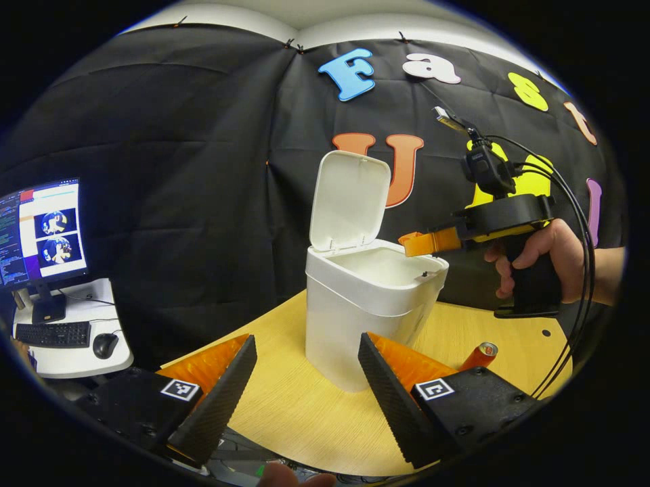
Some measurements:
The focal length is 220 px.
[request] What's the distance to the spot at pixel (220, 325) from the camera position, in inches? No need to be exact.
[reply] Approximately 32 inches
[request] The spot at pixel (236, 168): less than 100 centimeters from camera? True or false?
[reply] True
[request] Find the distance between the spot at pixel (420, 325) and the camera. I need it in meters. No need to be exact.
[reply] Approximately 0.33 meters
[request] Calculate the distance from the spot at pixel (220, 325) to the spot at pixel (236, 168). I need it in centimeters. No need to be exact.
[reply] Approximately 75 centimeters
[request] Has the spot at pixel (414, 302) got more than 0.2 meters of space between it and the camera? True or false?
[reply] True
